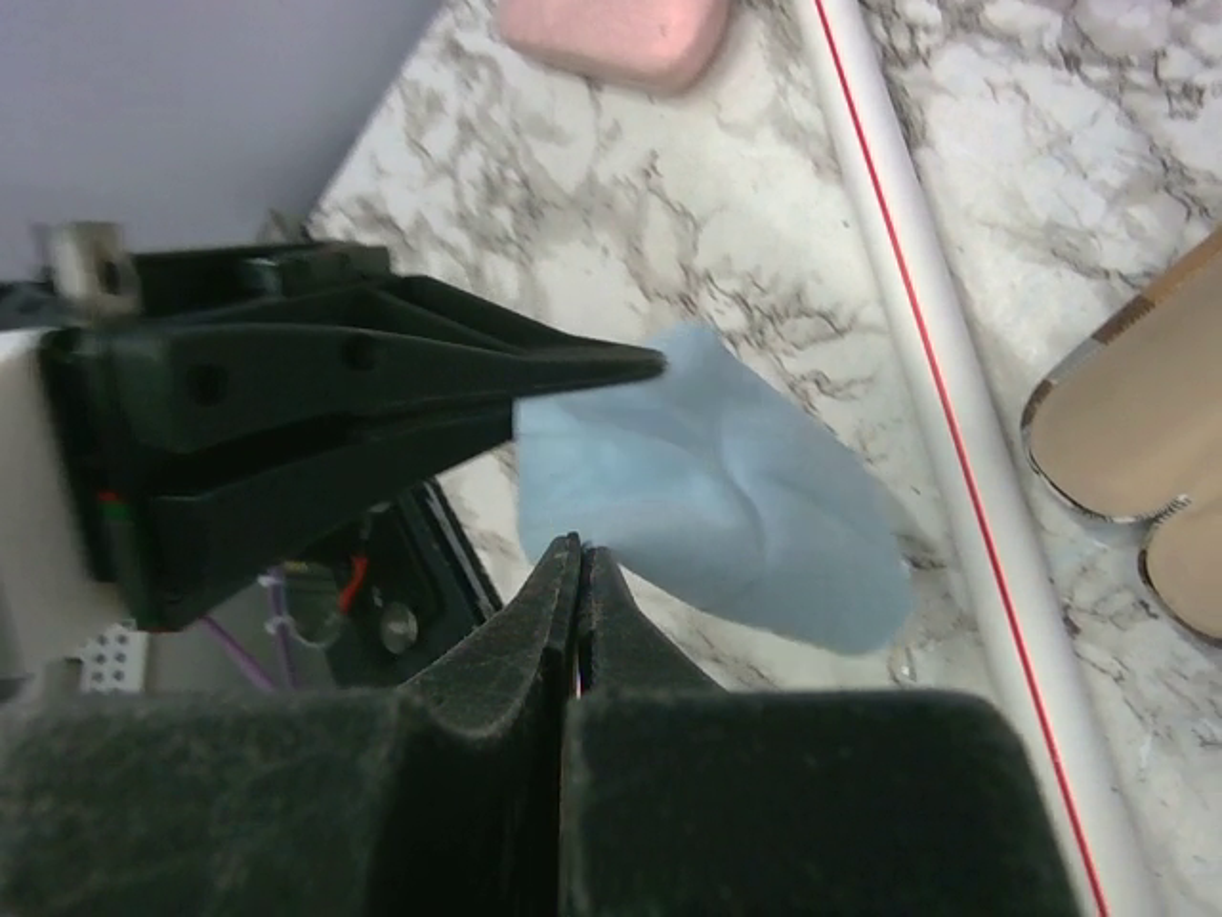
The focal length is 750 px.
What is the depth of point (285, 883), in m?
0.029
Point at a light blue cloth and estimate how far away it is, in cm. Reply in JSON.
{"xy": [722, 495], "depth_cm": 18.3}
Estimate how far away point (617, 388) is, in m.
0.195
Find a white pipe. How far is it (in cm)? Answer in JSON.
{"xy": [1033, 663], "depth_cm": 23.0}
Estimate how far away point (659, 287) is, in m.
0.369
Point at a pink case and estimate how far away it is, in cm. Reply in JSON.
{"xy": [652, 46], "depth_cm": 35.1}
